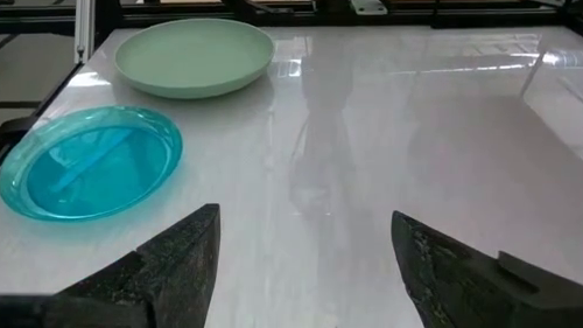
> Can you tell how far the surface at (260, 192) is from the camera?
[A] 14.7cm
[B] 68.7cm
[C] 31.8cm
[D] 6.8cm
C
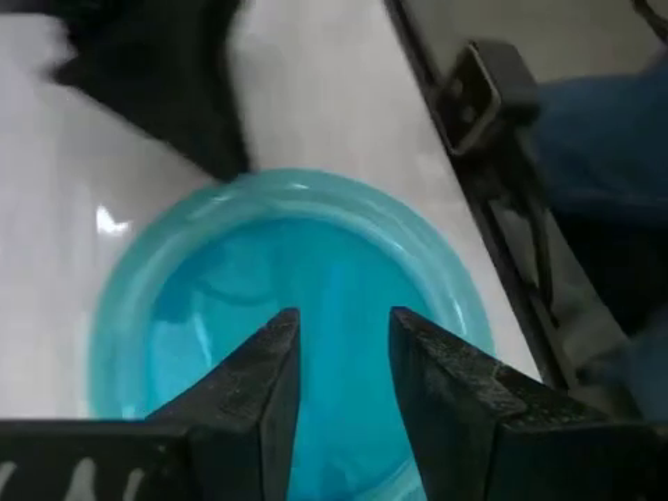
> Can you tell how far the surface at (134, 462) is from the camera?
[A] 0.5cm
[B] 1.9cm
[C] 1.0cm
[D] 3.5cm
D
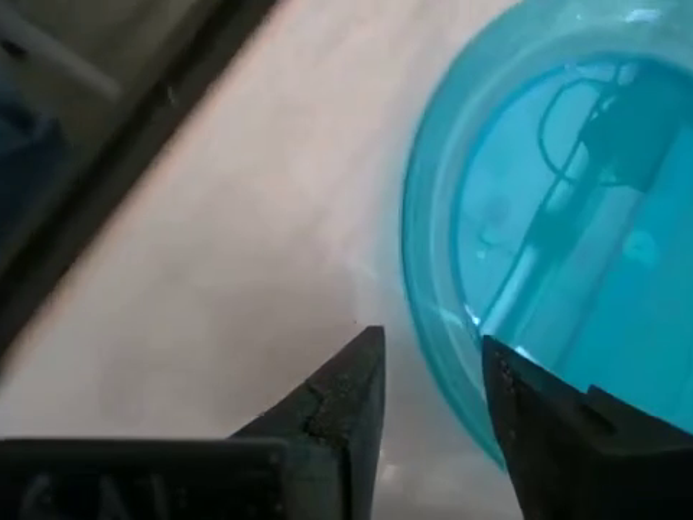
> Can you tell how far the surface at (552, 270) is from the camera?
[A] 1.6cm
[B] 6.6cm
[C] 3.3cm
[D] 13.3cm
D
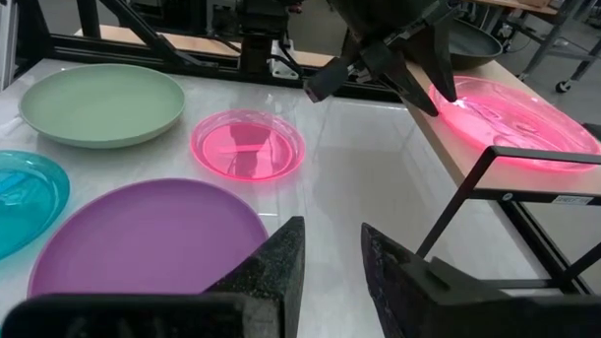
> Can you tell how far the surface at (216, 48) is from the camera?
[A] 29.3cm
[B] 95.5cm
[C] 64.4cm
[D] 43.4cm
C
